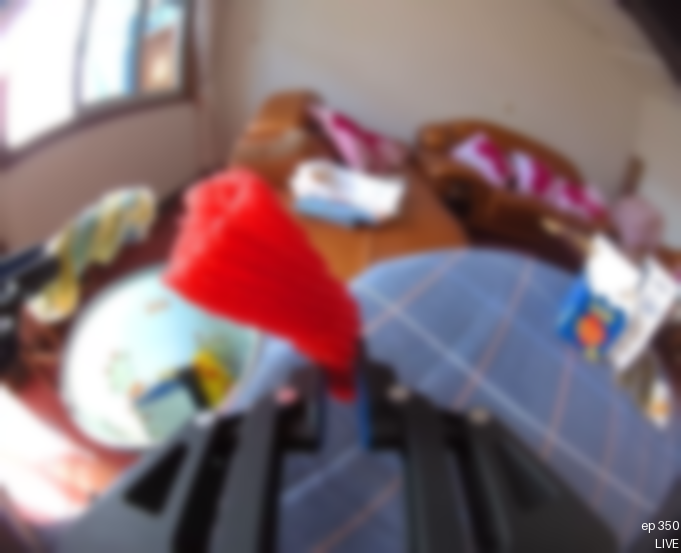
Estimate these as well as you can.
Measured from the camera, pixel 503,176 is 64.8 in away.
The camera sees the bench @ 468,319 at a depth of 8.5 in.
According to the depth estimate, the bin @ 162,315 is 11.2 in from the camera.
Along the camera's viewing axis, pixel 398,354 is 7.2 in out.
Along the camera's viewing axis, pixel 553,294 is 10.1 in out.
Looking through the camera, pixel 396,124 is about 83.2 in away.
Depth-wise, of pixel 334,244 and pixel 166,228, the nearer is pixel 334,244.
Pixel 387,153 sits 61.4 in from the camera.
